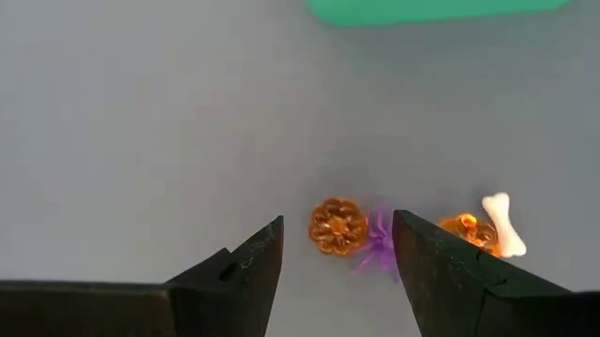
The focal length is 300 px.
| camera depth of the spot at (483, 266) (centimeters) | 6.5 |
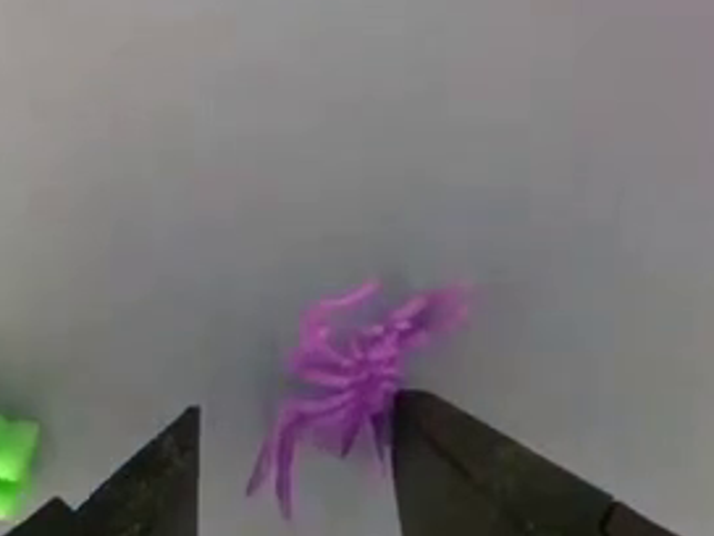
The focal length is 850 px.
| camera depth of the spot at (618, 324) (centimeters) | 11.4 |
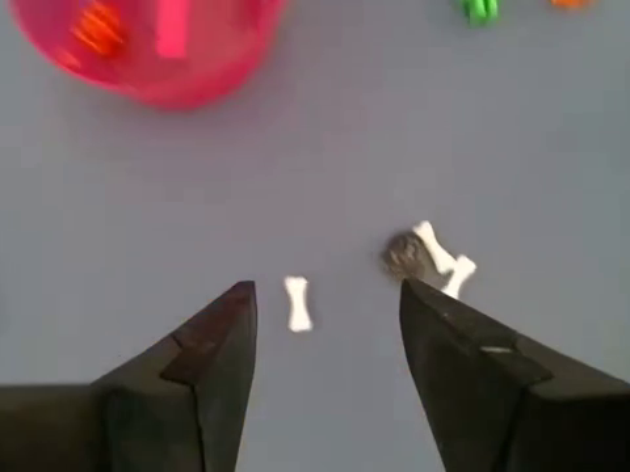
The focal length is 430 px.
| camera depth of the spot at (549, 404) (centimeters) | 5.7 |
